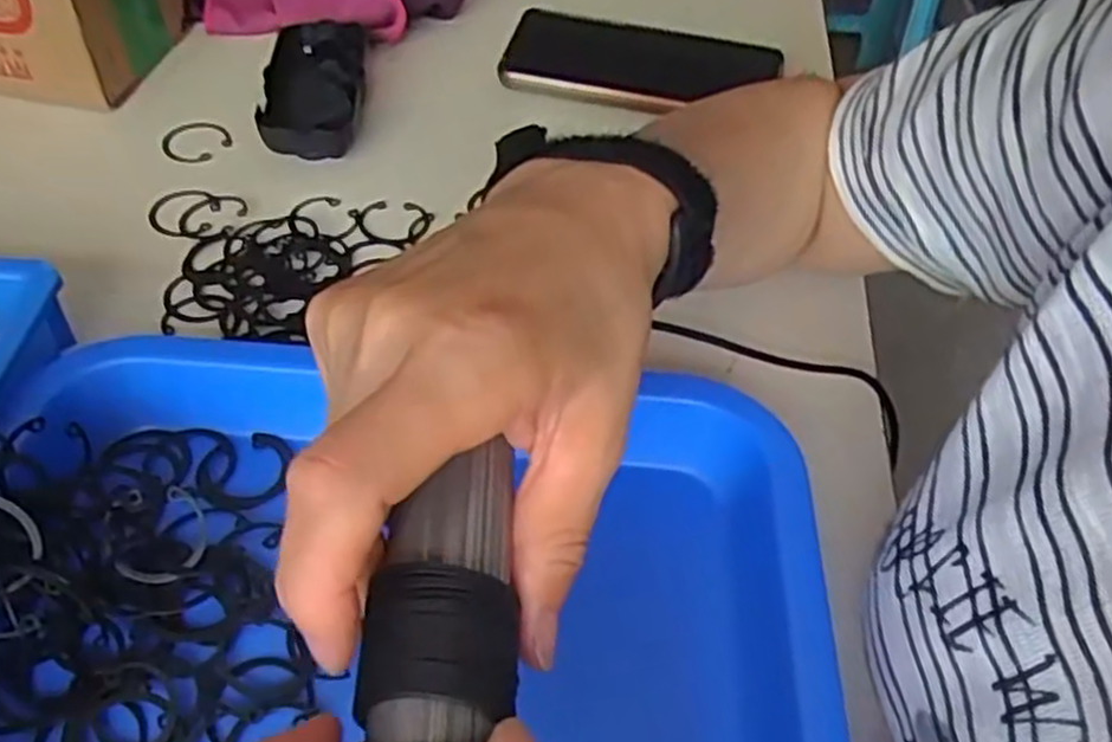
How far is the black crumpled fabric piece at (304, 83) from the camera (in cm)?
50.7
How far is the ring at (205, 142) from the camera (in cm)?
49.9
